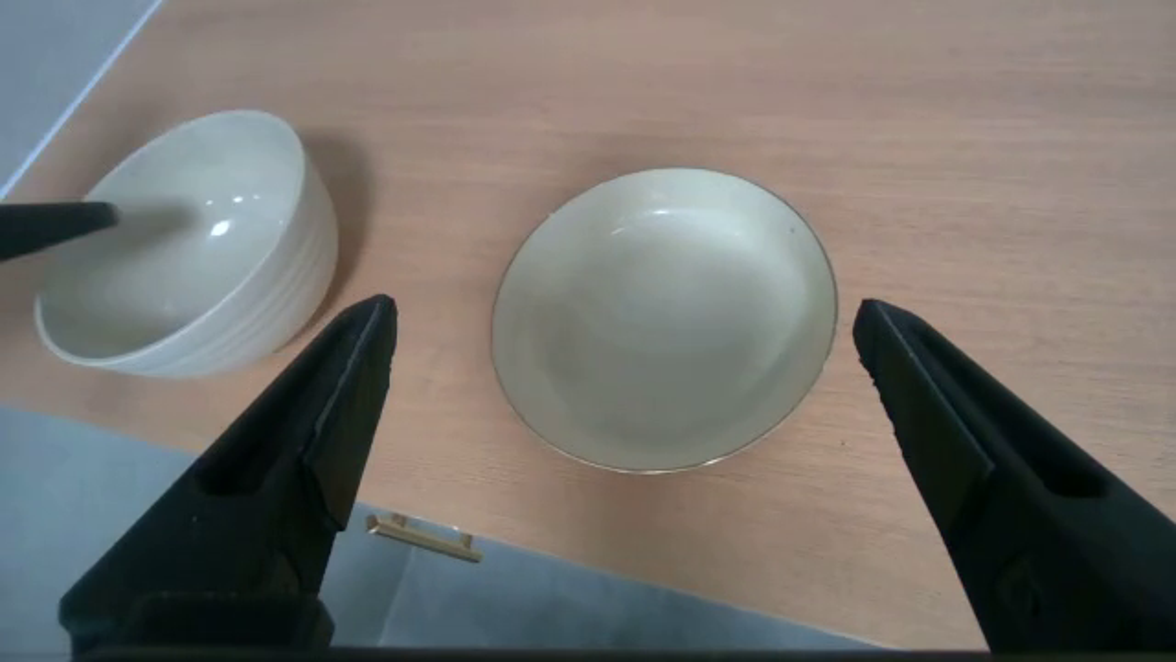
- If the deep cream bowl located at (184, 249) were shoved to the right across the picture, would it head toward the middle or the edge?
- The middle.
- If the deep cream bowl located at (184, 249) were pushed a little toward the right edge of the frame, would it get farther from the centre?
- No.
